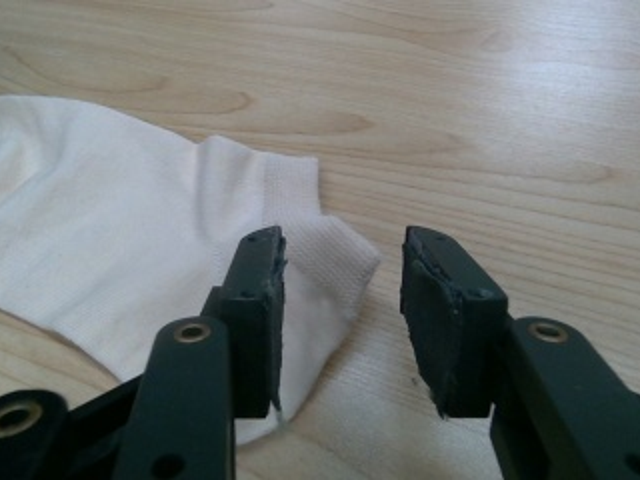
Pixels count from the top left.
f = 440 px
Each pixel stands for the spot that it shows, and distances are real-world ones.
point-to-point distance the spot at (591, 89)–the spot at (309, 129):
0.106 metres.
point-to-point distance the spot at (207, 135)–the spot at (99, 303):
0.074 metres.
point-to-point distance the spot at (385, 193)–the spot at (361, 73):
0.061 metres.
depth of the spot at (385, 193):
0.148 metres.
